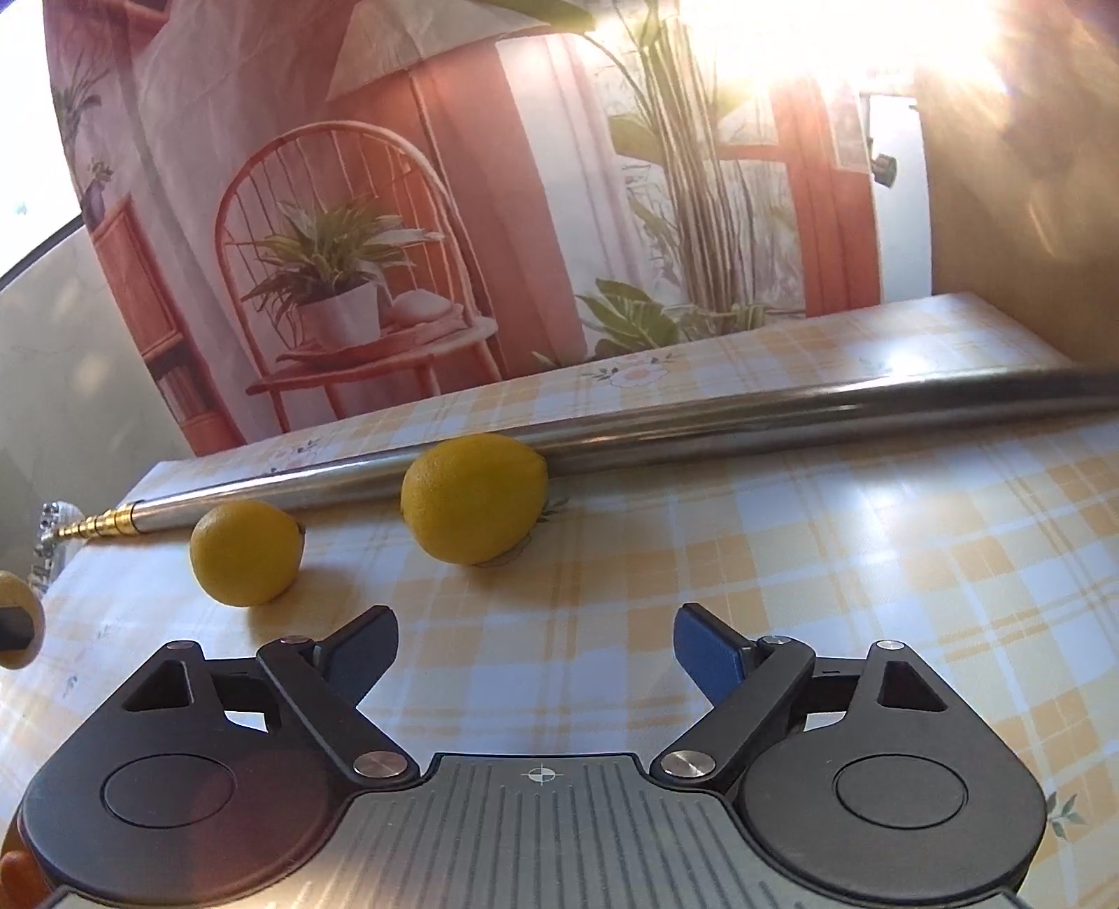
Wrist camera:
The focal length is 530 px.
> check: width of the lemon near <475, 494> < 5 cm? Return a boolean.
false
